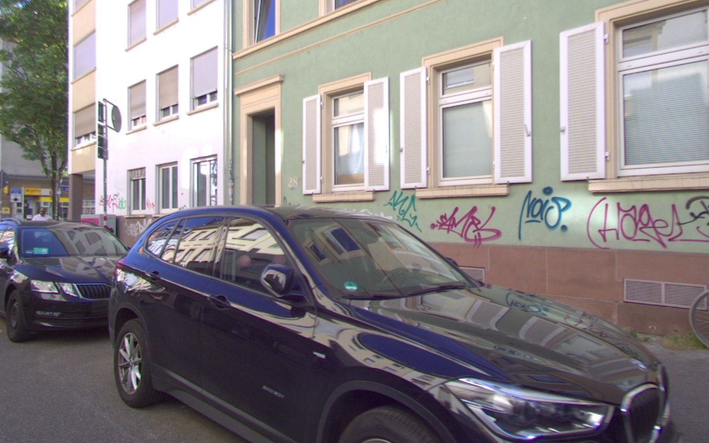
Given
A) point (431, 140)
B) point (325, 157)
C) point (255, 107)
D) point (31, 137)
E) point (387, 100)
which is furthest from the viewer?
point (31, 137)

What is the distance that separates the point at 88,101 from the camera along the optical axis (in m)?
17.3

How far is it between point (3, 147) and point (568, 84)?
31.3m

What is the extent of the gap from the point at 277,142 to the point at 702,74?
338 inches

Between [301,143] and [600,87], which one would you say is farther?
[301,143]

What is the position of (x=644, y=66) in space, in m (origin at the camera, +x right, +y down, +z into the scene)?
(3.50, -1.81, 5.62)

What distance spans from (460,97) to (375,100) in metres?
1.53

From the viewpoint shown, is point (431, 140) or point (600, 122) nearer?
point (600, 122)

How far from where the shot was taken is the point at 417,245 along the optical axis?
3604 mm

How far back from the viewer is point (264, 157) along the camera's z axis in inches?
435

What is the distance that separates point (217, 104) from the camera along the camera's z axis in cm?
1132

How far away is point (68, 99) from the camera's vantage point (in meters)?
18.7

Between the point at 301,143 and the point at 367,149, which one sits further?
the point at 301,143

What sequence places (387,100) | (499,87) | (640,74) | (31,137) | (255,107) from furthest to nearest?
(31,137) → (255,107) → (387,100) → (499,87) → (640,74)

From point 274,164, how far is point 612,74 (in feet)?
25.6

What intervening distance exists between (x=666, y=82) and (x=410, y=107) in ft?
11.2

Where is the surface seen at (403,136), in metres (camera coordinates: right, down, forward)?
(0.79, -1.35, 7.62)

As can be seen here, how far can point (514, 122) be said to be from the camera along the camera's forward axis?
6.37 metres

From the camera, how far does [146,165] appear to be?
13978mm

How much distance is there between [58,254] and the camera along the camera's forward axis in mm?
6153

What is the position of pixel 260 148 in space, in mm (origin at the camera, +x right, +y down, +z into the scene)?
(-2208, -1666, 10994)

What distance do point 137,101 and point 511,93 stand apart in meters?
12.4

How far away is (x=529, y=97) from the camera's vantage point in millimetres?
6213
